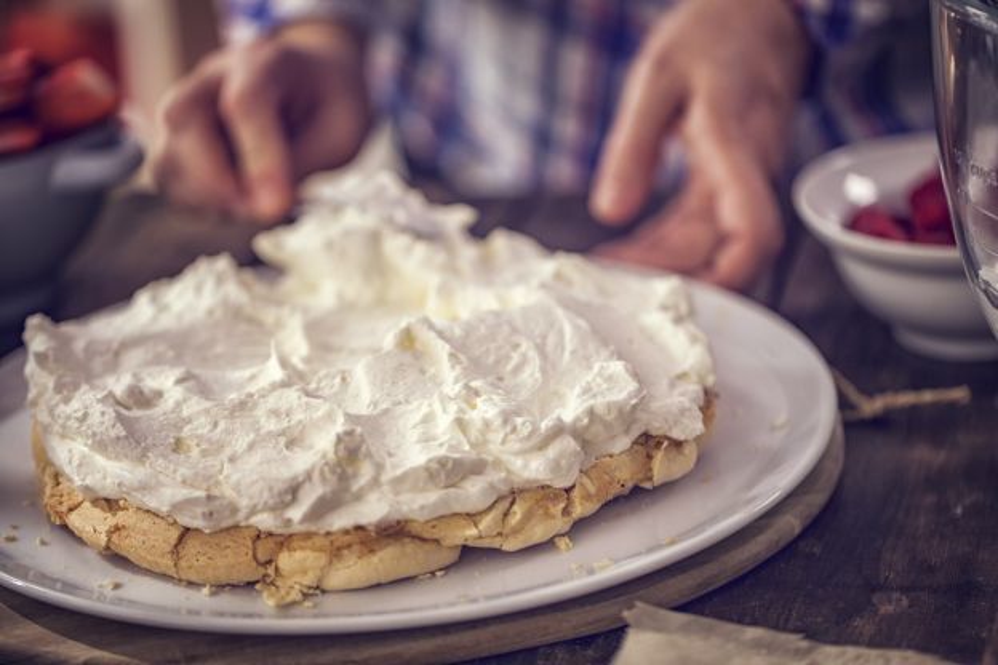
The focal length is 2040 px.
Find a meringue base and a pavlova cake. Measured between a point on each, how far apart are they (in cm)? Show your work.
Meringue base: at (359, 544), depth ≈ 68.9 cm
Pavlova cake: at (365, 402), depth ≈ 72.4 cm
Gap across the image ≈ 4.7 cm
Depth gap = 72.4 - 68.9 = 3.5 cm
Distance = √(gap across the image² + depth gap²) = √(4.7² + 3.5²) = 5.9 cm
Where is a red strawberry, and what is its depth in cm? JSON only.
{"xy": [75, 96], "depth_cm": 92.4}
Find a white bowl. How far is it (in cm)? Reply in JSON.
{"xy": [893, 264], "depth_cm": 83.8}
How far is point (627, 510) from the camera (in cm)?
73.1
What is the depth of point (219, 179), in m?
1.00
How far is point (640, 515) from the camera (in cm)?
72.8
